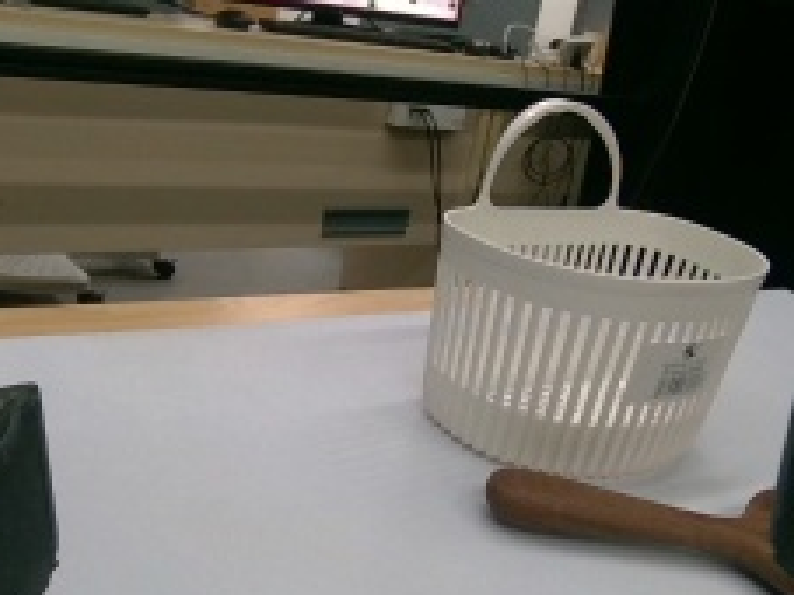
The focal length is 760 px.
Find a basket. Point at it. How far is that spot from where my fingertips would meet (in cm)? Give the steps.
Where the fingertips would meet: pixel (397, 414), depth ≈ 11.4 cm
Basket: pixel (592, 299), depth ≈ 31.2 cm
Ahead = object depth − fingertip depth = 31.2 − 11.4 = 19.8 cm
Right of the fingertips ≈ 9.7 cm
Down from the fingertips ≈ -3.4 cm
Straight-line distance = √(ahead² + right² + down²) = √(19.8² + 9.7² + (-3.4)²) = 22.3 cm
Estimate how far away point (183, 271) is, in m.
2.247
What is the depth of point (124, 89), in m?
1.341
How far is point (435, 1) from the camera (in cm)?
178.3
